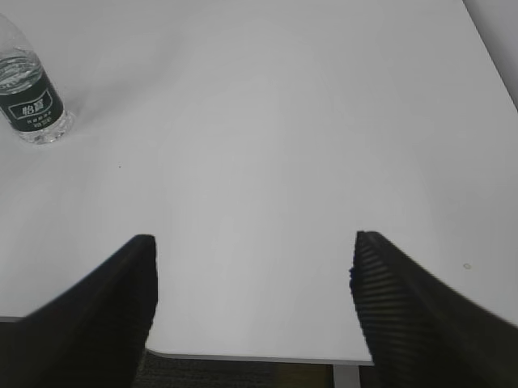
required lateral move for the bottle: left
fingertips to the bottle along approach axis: 28.7 centimeters
